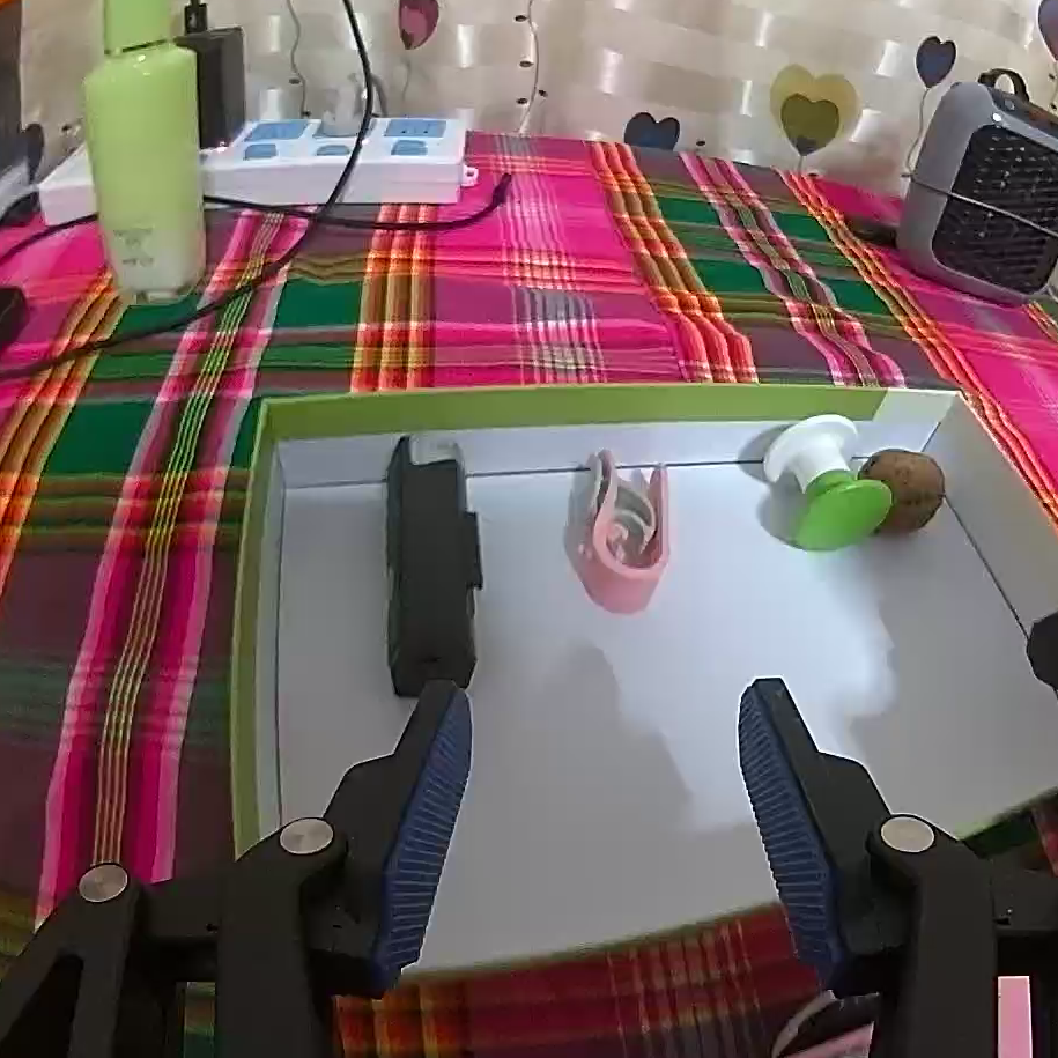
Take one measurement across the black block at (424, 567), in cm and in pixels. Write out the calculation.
Physical size ≈ 2.3 cm
Edge pixels: (385, 568), (482, 566)
Size in the image = sqrt((482 - 385)^2 + (568 - 566)^2) = 97 px
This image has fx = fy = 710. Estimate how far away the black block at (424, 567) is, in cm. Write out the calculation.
Distance from the camera = focal length * physical size / size in the image = 710 * 2.3 / 97 = 16.8 cm
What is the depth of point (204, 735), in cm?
14.9
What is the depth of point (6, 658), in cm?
14.7
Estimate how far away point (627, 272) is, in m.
0.32
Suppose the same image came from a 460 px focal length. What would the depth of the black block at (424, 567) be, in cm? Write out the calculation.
Distance from the camera = focal length * physical size / size in the image = 460 * 2.3 / 97 = 10.9 cm
